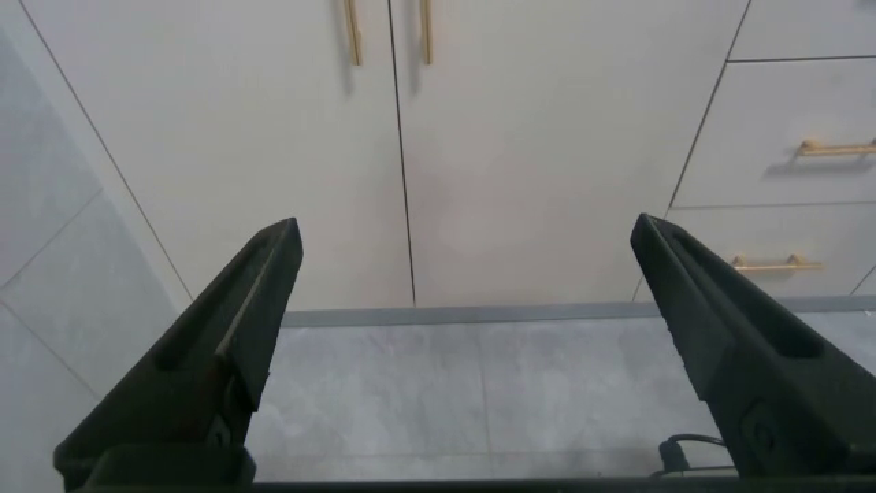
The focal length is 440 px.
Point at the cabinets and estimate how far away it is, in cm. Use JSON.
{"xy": [549, 151], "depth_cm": 63.0}
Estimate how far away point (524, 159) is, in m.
0.64
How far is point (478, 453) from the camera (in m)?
0.77
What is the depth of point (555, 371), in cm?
87.7
